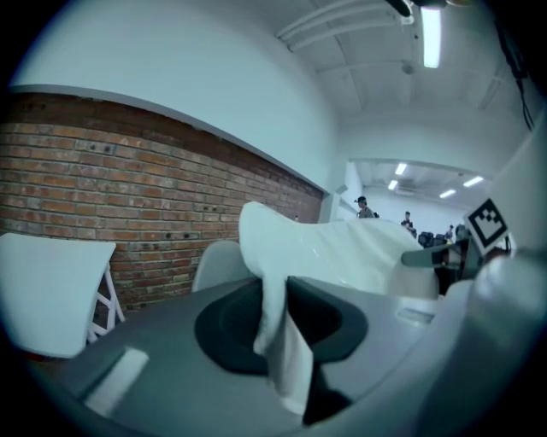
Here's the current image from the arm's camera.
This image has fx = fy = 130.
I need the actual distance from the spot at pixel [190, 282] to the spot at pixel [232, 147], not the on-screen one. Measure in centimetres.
99.2
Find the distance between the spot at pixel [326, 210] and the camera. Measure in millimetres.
2212
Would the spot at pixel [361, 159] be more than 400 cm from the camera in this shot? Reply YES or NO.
NO.
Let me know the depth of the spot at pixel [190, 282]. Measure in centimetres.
73.2
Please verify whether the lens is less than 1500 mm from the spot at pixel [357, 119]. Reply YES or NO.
NO.
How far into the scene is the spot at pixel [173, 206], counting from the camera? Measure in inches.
24.1
